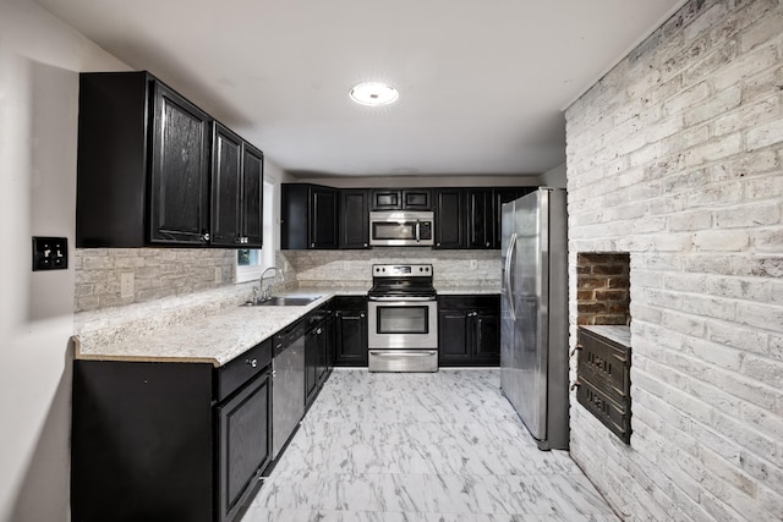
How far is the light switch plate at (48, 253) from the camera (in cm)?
149.8
